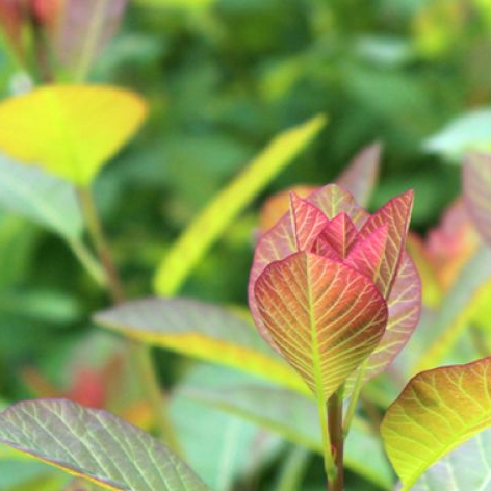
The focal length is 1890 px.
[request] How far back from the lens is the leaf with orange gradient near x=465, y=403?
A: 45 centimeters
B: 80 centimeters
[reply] A
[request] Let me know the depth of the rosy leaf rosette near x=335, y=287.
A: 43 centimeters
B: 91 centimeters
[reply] A
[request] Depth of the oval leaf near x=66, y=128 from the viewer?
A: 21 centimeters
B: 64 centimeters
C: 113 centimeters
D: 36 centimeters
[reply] B
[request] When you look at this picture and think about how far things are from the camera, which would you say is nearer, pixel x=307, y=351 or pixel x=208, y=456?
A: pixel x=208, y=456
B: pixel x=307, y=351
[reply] B
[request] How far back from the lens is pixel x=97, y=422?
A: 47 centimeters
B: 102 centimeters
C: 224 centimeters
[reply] A
